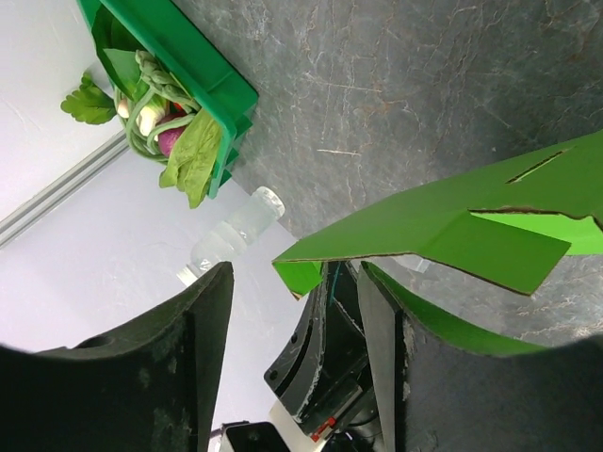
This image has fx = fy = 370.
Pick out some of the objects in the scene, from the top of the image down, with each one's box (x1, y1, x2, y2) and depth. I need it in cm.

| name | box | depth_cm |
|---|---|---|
| green plastic crate | [78, 0, 258, 198] | 38.4 |
| green leafy vegetable | [91, 6, 143, 100] | 44.9 |
| green leafy vegetable | [103, 48, 148, 102] | 44.3 |
| green leafy vegetable | [60, 73, 116, 124] | 63.0 |
| green leafy vegetable | [159, 109, 221, 208] | 47.9 |
| red onion | [157, 112, 187, 157] | 55.3 |
| clear plastic bottle | [178, 186, 285, 285] | 60.0 |

